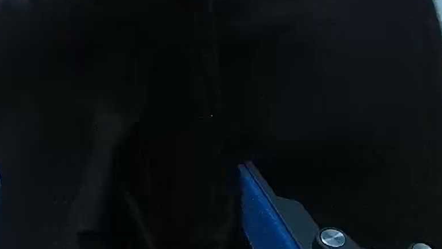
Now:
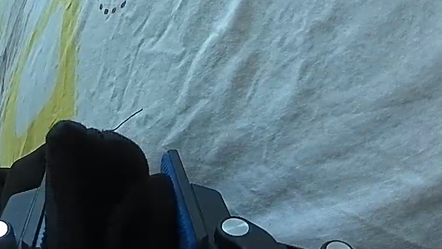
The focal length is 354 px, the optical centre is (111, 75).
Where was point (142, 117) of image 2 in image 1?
out of view
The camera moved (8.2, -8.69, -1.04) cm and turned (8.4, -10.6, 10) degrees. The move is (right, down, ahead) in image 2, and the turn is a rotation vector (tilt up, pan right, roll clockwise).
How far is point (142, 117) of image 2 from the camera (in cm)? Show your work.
In image 1: out of view, so can't triangulate
Depth: about 16.3 cm
